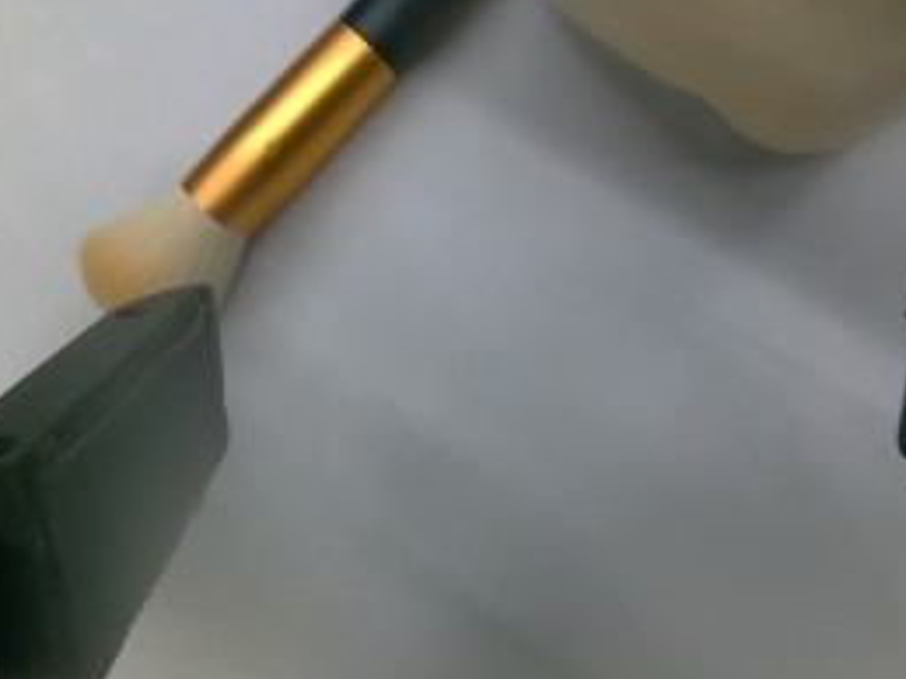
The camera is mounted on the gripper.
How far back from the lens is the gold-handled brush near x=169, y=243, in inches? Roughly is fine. The depth is 6 in.
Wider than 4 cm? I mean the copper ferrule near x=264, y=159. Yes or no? no
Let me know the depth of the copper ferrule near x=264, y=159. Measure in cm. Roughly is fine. Looks like 15 cm.
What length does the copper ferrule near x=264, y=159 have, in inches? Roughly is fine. It's 2 in long.
